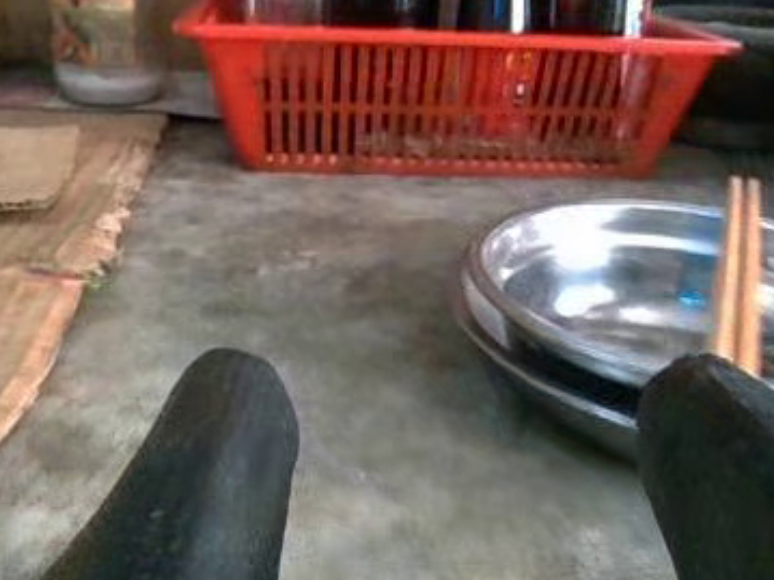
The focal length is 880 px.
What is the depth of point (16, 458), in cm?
24.3
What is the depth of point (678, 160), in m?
0.584
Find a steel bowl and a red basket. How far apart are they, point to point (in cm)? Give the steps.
Steel bowl: at (606, 281), depth ≈ 32.9 cm
Red basket: at (318, 98), depth ≈ 48.9 cm
Gap across the image ≈ 16.2 cm
Depth gap = 48.9 − 32.9 = 16.0 cm
Distance = √(gap across the image² + depth gap²) = √(16.2² + 16.0²) = 22.8 cm
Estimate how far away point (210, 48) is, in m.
0.460
